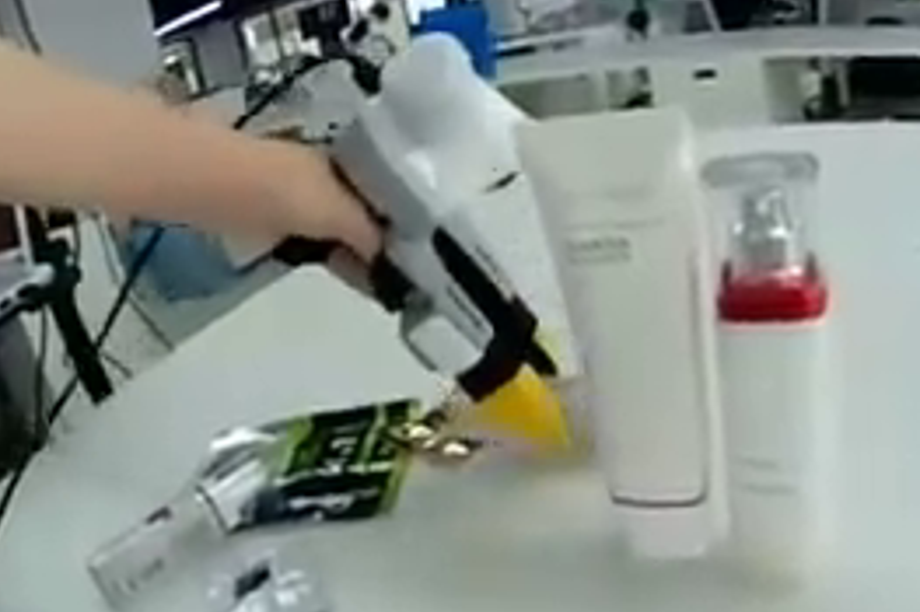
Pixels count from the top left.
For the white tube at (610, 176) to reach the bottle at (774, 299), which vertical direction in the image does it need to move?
Down
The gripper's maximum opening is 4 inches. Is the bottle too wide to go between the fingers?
Nope
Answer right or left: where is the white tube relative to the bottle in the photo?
Left
